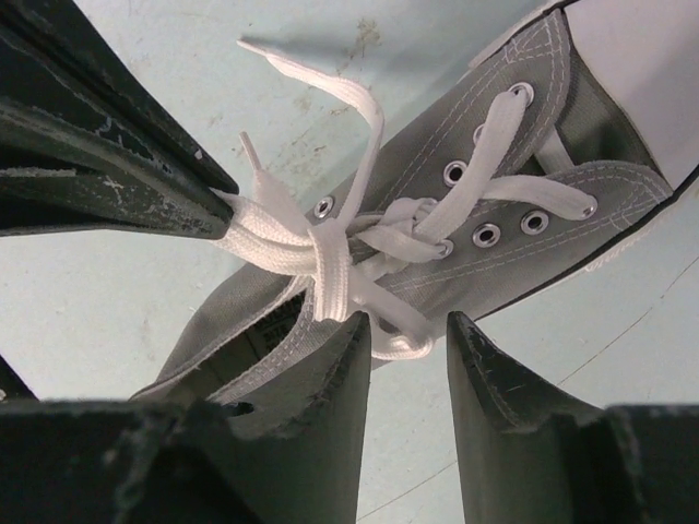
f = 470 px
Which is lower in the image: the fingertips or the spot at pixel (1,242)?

The fingertips.

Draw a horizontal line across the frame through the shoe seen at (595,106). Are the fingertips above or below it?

Below.

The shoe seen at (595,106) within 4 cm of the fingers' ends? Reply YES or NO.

NO.

